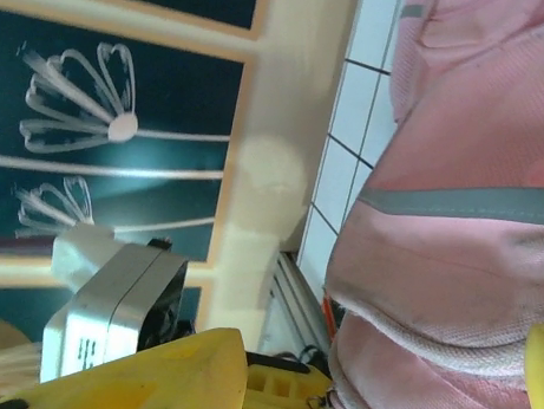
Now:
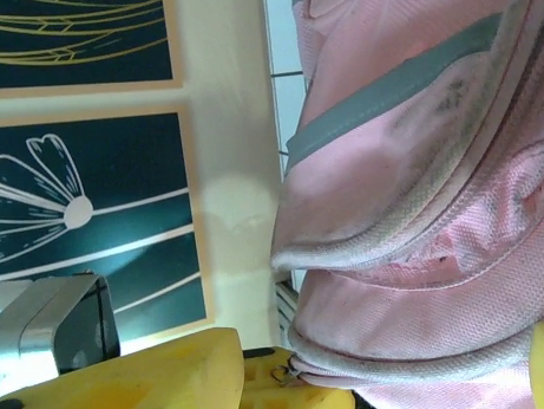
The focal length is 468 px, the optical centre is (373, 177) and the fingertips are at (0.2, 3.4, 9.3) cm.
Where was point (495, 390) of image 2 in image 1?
out of view
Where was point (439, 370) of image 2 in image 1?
out of view
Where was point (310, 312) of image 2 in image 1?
[364, 364]
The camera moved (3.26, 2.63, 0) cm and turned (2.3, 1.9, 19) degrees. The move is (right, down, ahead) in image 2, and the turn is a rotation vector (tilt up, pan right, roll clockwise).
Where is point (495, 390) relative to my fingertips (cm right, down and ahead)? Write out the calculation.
Same point in image 1: out of view, so can't triangulate
Depth ≈ 14.1 cm
Right of the camera = (x − centre x) × depth ÷ focal length = (495 − 373) × 14.1 ÷ 468 = 3.7 cm
Down from the camera = (y − centre y) × depth ÷ focal length = (390 − 177) × 14.1 ÷ 468 = 6.4 cm
Offset = (right, down, depth) − fingertips = (3.7, 6.4, 14.1) − (0.2, 3.4, 9.3) = (3.5, 3.0, 4.8) cm
Between the fingers? no
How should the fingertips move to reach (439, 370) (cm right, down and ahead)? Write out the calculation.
Same point in image 1: out of view, so can't triangulate
Depth ≈ 12.8 cm
Right of the camera = (x − centre x) × depth ÷ focal length = (439 − 373) × 12.8 ÷ 468 = 1.8 cm
Down from the camera = (y − centre y) × depth ÷ focal length = (370 − 177) × 12.8 ÷ 468 = 5.3 cm
Offset = (right, down, depth) − fingertips = (1.8, 5.3, 12.8) − (0.2, 3.4, 9.3) = (1.6, 1.9, 3.5) cm
Between the fingers? no
